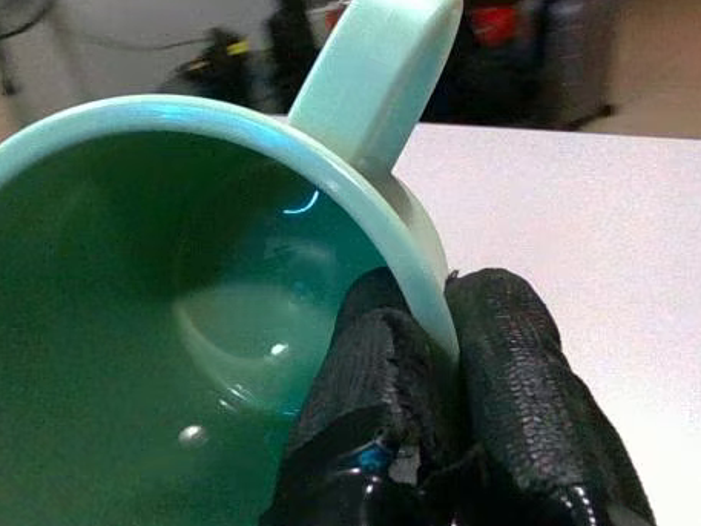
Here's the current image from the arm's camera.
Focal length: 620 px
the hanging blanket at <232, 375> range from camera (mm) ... Not found.
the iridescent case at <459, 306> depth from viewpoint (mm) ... No iridescent case in this image.
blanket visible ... NO.
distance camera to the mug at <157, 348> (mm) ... 143
